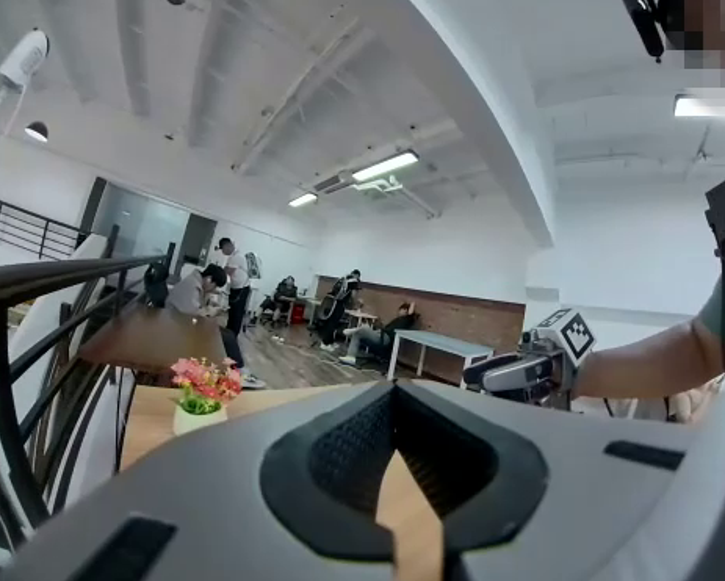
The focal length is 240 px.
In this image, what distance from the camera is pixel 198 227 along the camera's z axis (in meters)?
5.786

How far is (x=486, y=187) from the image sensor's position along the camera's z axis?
10.388 feet

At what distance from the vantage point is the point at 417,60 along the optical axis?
712mm

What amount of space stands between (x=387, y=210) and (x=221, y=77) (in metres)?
3.936

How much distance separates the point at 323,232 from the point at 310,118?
389.4cm

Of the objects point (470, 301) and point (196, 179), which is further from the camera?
point (196, 179)

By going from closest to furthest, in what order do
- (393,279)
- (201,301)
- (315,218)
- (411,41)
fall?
(411,41), (201,301), (393,279), (315,218)

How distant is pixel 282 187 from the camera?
586.5 cm

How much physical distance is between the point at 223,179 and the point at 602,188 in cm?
746.4

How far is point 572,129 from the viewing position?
5.409ft

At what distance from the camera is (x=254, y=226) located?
574.9 centimetres

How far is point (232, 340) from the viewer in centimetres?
214.4

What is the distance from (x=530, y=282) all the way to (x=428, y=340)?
58.34 inches

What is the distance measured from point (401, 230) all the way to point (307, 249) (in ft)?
9.705

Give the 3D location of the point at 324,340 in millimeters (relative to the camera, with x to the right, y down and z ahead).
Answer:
(-735, 981, 4627)

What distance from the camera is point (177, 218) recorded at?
569.7 cm

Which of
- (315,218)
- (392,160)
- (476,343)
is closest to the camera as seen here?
(392,160)

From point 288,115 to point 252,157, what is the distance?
1892 millimetres

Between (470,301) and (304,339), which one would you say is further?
(304,339)

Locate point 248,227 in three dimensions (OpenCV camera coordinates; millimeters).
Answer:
(-2947, -1537, 5681)

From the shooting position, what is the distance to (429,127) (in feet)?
8.429

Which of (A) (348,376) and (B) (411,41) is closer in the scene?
(B) (411,41)

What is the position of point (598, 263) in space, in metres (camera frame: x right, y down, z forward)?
(2.731, -0.231, 1.966)
